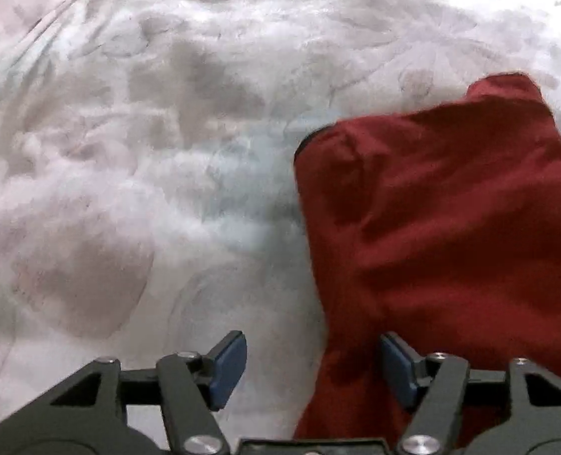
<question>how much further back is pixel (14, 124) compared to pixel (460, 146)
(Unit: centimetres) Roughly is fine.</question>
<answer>9</answer>
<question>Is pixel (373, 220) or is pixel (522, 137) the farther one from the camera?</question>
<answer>pixel (522, 137)</answer>
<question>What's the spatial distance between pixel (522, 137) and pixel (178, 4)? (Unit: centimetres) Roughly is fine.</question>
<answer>48</answer>
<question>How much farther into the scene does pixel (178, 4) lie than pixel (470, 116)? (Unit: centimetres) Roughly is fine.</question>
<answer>22</answer>
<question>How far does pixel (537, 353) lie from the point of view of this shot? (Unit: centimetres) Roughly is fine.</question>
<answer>12</answer>
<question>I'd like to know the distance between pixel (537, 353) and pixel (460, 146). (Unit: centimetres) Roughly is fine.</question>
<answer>15</answer>
